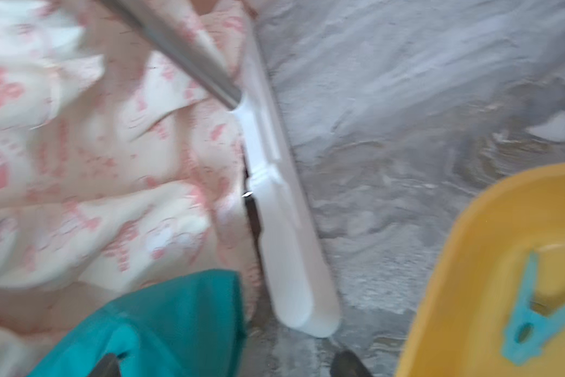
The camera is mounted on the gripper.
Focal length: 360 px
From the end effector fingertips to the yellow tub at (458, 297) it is 15 cm.
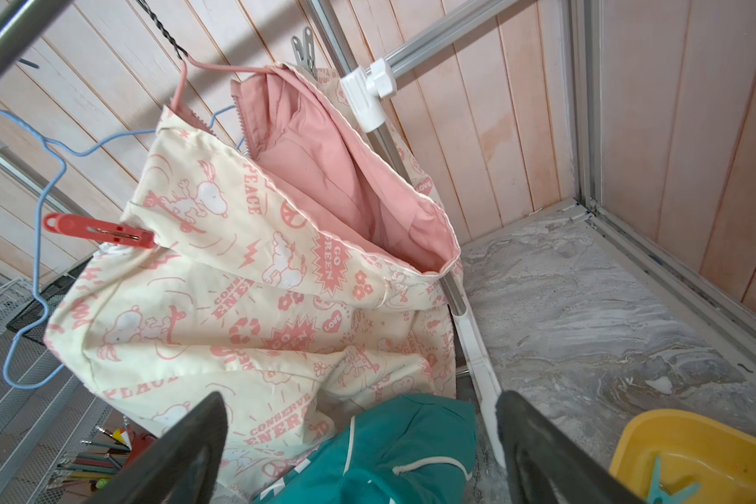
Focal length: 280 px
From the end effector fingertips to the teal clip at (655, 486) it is 38 cm.
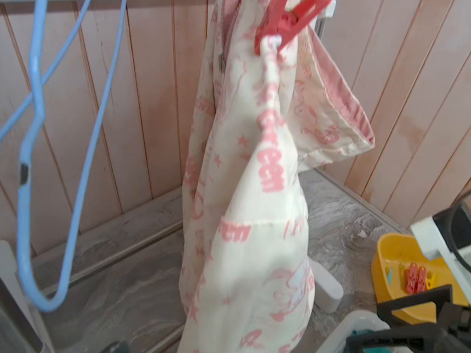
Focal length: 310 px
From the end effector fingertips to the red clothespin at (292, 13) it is 16 cm.
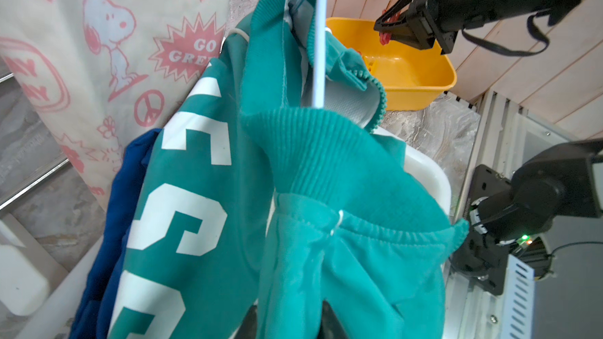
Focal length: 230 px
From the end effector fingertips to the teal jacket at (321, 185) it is 5 cm.
